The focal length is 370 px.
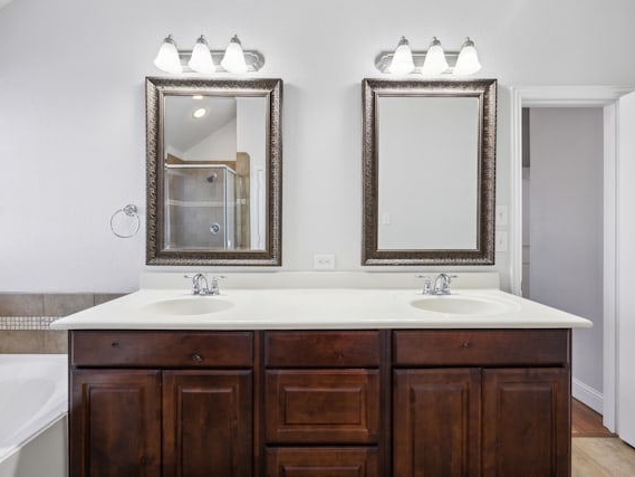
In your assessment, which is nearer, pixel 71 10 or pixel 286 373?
pixel 286 373

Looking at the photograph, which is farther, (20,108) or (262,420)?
(20,108)

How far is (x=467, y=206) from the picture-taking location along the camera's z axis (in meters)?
1.90

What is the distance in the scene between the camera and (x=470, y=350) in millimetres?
1340

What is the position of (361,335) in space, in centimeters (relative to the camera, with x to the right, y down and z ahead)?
(16, 36, 134)

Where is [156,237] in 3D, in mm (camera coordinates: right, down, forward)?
(-832, -6, 1929)

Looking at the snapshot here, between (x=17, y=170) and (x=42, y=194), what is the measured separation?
182 millimetres

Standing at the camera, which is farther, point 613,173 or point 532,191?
point 532,191

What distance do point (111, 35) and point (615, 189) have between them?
2802 mm

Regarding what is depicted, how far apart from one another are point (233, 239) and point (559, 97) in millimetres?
1877

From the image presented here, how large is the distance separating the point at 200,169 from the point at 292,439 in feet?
4.35

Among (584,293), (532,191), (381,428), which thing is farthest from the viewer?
(532,191)

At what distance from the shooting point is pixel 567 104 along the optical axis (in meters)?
1.95

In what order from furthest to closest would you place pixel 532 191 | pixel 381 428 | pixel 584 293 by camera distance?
1. pixel 532 191
2. pixel 584 293
3. pixel 381 428

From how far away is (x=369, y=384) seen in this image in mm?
1336

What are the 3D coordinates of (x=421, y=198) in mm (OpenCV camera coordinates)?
(541, -209, 1901)

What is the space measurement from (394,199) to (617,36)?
1481mm

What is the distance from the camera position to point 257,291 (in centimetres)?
190

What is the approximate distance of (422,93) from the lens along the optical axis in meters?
1.89

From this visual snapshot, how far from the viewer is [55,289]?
6.43 ft

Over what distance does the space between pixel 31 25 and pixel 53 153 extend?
2.19 ft

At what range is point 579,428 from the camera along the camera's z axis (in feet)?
6.81

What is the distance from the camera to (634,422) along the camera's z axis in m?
1.85
